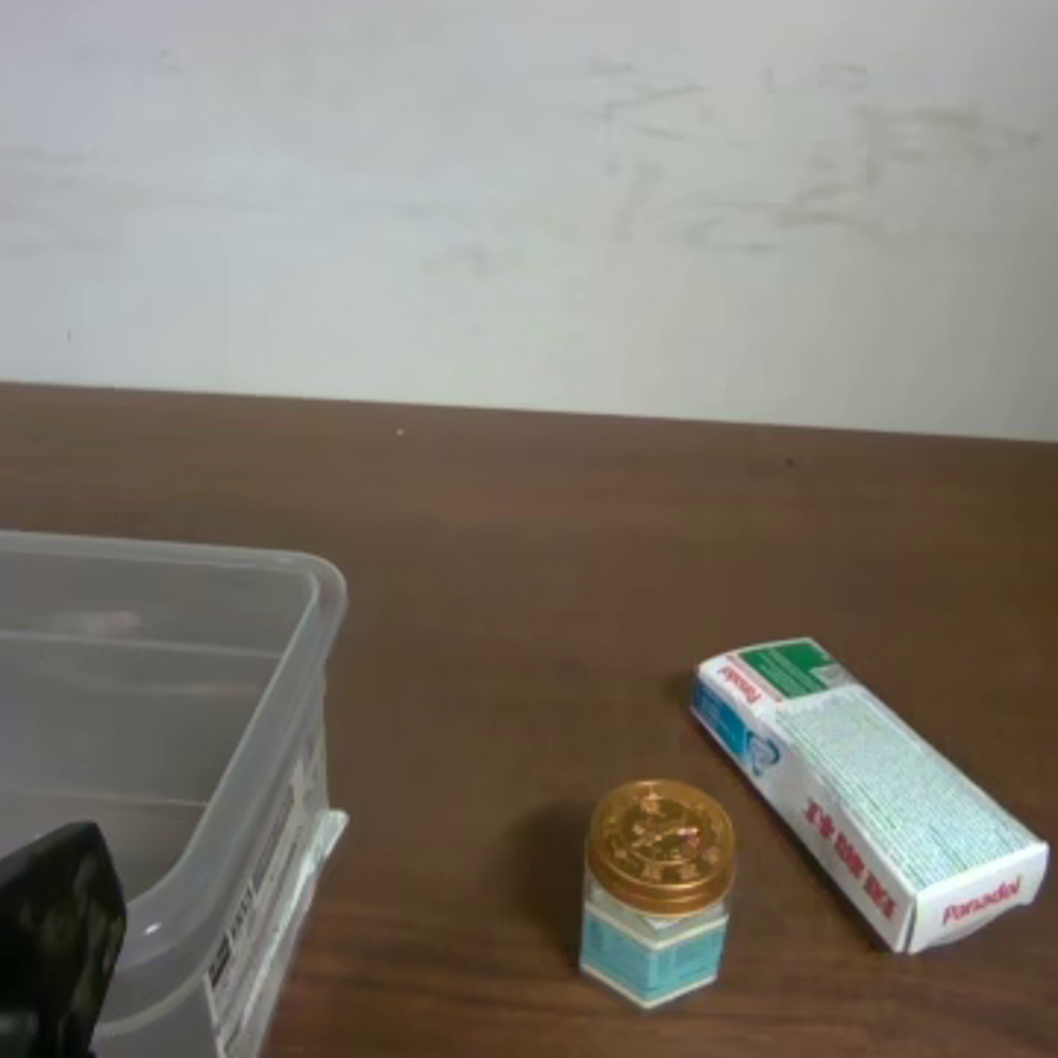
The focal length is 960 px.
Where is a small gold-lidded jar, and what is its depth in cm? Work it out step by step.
Position in the image: (659, 847)
Edges: (587, 889), (727, 897)
Apparent size = sqrt((727 - 587)^2 + (897 - 889)^2) = 140 px
Real size ≈ 3.7 cm
Depth = focal length * real size / apparent size = 960 * 3.7 / 140 = 25.4 cm
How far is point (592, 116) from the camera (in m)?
0.534
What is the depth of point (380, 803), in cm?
32.6
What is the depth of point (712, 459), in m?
0.576
